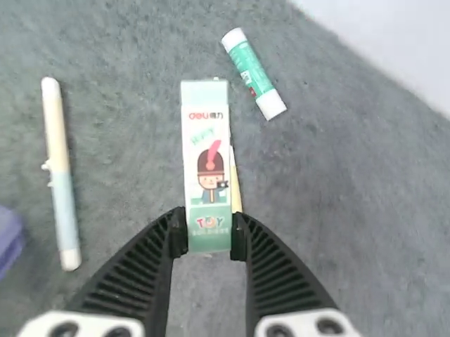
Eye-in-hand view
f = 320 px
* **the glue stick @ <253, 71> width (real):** 2.1 centimeters
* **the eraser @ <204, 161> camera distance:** 12.6 centimeters
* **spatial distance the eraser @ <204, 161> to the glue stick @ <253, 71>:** 17.9 centimeters
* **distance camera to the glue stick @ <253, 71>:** 28.2 centimeters
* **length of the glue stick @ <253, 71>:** 8.5 centimeters
